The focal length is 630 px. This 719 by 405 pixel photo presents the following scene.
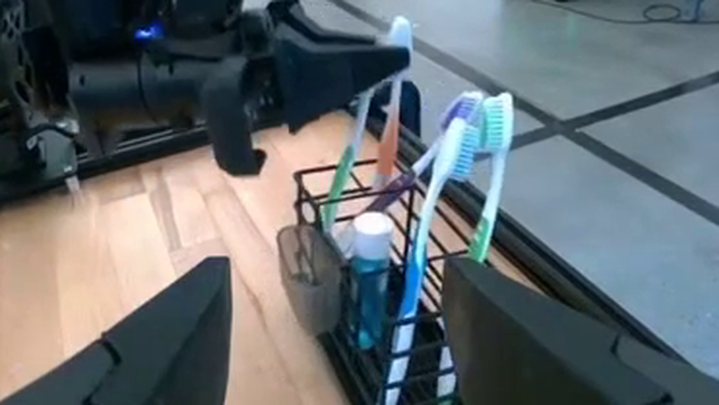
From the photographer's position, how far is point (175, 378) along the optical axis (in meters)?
0.067

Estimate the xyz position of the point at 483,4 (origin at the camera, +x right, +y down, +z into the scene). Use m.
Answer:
(0.643, -1.043, 3.352)

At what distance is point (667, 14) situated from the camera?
309.3 centimetres

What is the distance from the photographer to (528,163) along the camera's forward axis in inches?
83.34

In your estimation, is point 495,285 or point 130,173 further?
point 130,173

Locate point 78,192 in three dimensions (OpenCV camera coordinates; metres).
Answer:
(-0.282, -0.010, 0.602)

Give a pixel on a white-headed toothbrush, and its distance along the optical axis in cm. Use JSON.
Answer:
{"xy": [396, 37], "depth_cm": 36.3}

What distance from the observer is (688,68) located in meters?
2.613

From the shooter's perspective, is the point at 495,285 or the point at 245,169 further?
the point at 245,169

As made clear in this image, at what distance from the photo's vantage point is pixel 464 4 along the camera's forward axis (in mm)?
3373

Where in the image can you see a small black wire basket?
[384,342]

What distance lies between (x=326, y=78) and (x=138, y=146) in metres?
0.355

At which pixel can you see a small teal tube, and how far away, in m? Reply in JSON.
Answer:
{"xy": [371, 254], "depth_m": 0.355}

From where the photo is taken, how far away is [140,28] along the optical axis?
1.177ft

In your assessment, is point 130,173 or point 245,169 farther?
point 130,173

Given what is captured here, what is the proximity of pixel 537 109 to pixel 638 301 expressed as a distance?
0.995 meters

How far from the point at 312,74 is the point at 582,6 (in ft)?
10.559

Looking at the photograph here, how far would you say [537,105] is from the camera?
2434 mm

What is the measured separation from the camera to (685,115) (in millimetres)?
2317

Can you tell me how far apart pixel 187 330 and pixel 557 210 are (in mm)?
1927
